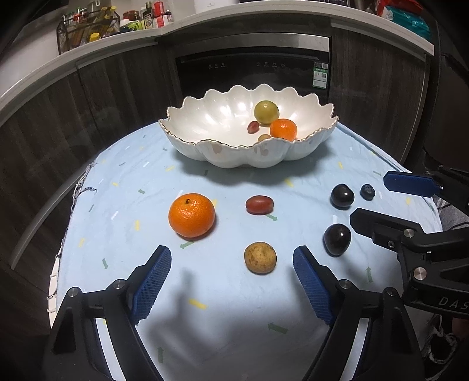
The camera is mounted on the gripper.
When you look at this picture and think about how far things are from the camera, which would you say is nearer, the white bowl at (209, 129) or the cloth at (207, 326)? the cloth
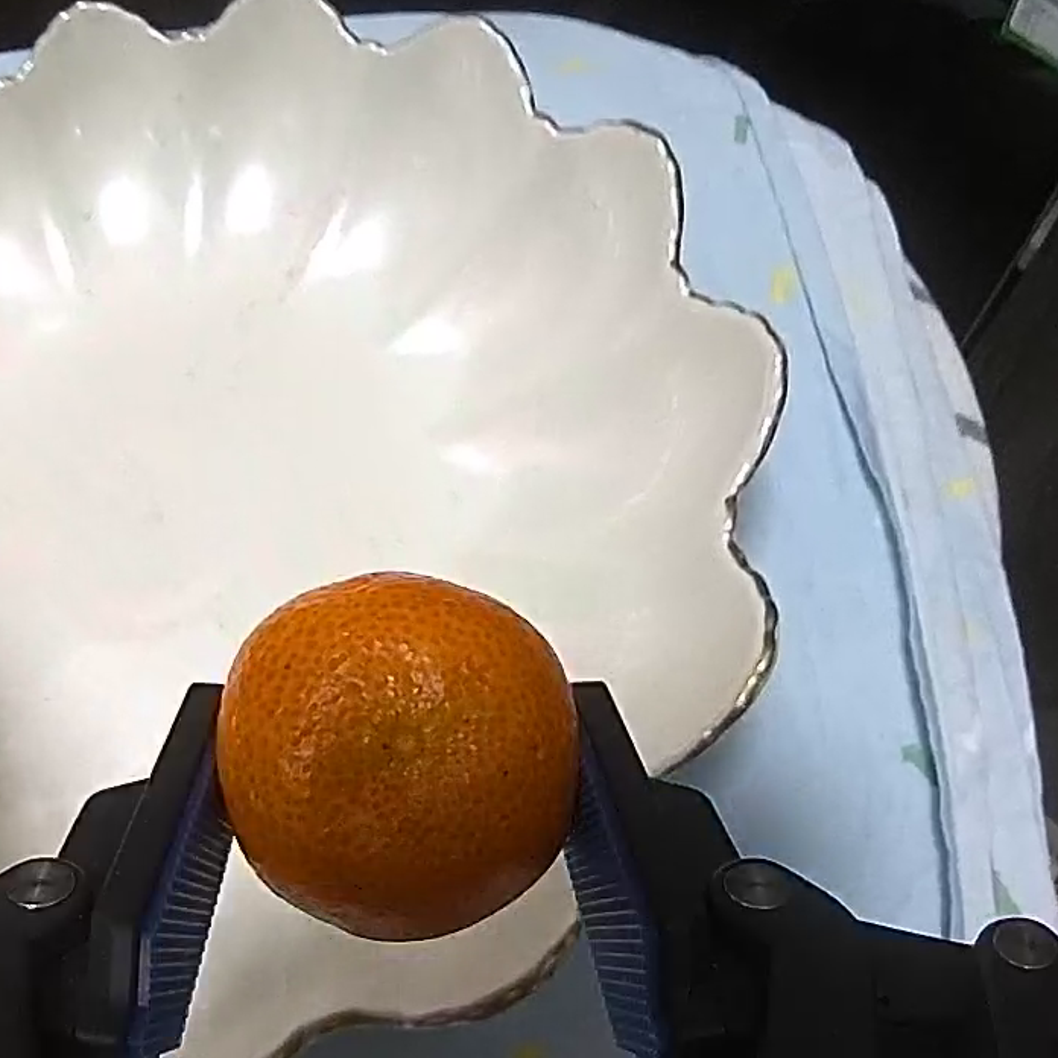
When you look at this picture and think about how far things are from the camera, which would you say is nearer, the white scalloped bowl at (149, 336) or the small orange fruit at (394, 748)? the small orange fruit
